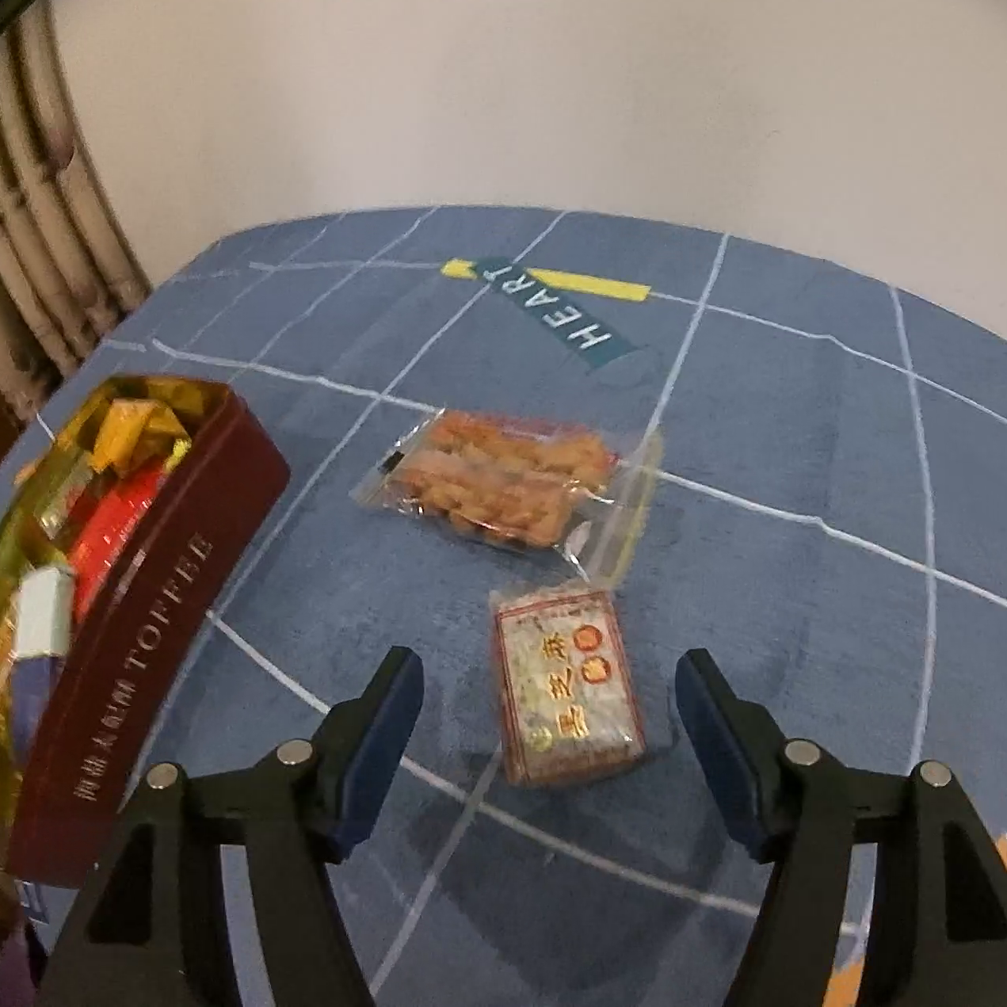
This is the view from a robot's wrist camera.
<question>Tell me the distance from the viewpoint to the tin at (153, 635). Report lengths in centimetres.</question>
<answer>13.4 centimetres</answer>
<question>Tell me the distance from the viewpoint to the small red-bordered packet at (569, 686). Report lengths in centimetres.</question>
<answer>11.4 centimetres</answer>
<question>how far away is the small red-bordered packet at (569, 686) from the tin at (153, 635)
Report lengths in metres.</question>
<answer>0.153 metres</answer>
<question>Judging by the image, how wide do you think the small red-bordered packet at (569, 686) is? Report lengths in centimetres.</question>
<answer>3.2 centimetres</answer>
